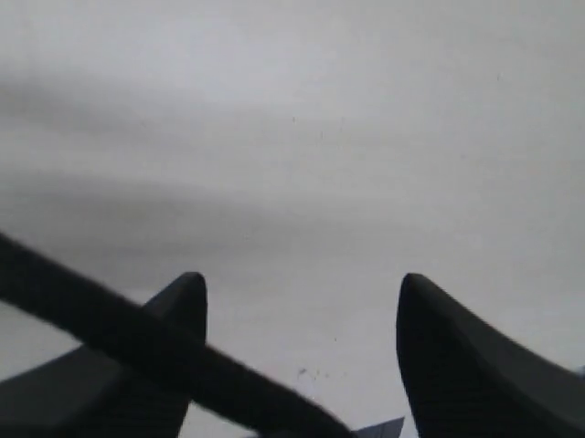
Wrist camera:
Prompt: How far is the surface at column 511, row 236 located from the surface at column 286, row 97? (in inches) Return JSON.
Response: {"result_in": 9.4}

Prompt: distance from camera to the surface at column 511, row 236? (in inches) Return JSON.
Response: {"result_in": 14.8}

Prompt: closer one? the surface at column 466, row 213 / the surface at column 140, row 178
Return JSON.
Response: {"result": "surface at column 140, row 178"}

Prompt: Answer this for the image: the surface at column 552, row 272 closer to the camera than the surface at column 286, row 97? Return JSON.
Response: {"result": false}

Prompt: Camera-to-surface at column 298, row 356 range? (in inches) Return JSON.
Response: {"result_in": 11.9}

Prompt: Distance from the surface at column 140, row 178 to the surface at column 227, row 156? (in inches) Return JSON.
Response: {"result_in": 1.8}

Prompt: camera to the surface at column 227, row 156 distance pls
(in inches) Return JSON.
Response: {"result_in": 9.6}

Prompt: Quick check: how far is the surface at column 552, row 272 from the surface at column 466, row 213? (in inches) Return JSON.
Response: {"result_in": 5.5}

